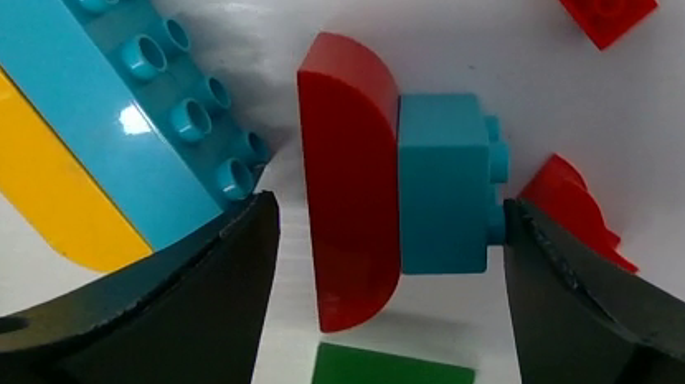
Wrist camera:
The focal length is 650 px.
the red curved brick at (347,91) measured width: 19 mm.
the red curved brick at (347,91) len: 66 mm.
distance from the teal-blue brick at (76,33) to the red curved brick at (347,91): 52 mm.
